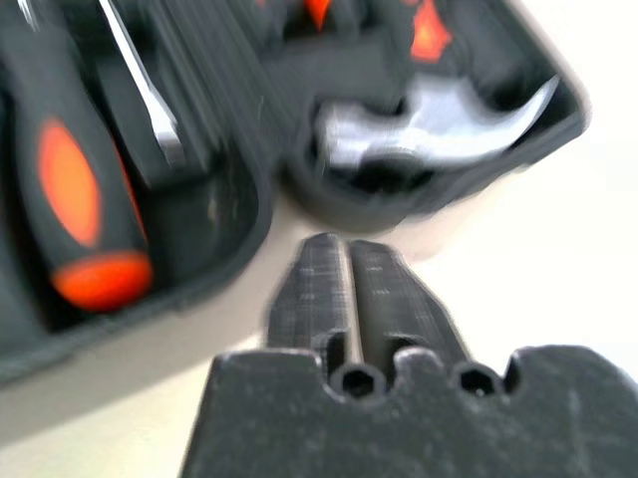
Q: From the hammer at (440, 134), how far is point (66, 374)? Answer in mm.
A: About 153mm.
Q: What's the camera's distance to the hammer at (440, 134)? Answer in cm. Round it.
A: About 15cm.
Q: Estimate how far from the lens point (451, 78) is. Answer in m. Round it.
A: About 0.17m.
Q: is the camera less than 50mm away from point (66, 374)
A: No.
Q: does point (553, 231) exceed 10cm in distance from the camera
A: Yes.
